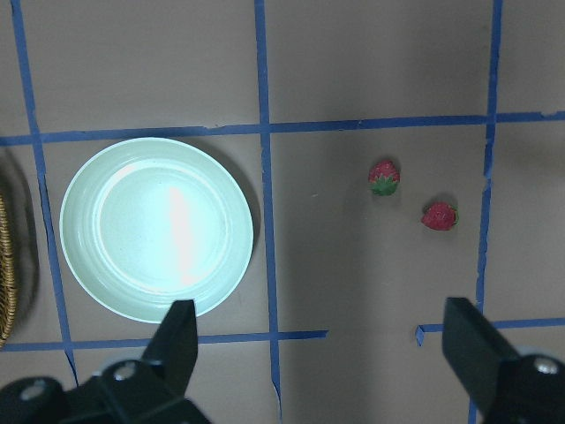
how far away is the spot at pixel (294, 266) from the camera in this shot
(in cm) 46 centimeters.
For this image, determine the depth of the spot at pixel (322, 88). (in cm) 42 centimeters.
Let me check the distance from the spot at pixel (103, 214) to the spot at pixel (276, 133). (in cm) 20 centimeters.
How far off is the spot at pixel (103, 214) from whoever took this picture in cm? 44 centimeters.
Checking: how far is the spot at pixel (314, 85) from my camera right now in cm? 42 centimeters.
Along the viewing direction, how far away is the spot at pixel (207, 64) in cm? 41 centimeters.
